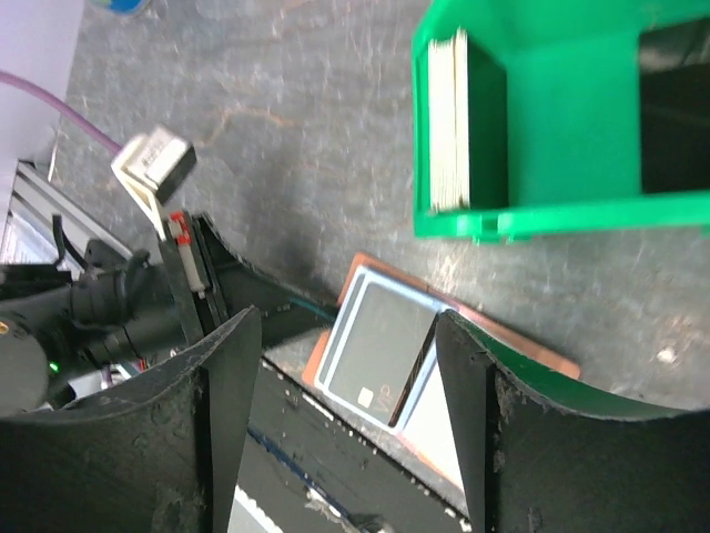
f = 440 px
Judging by depth only, is point (590, 235) nearer to the viewer than point (387, 401)? True or false?

true

What's the depth to point (473, 300)? Report lengths in centimetres. Leave out the unit.

27.3

I'm trying to figure out if point (53, 54) or point (604, 189) is closer to the camera. Which?

point (604, 189)

Point (590, 235) to point (195, 171), how far? Report lengths in centimetres. Leave out the unit.

32.9

For this image, determine the depth of point (363, 463). Report lengths in centimetres. Leave out the unit.

31.7

How much distance separates the camera from point (195, 171)? Report lengths in centimetres. Leave out the unit.

40.1

Determine the distance from point (473, 300) to point (53, 54). Report lengths in centimetres. Leave out the unit.

58.2

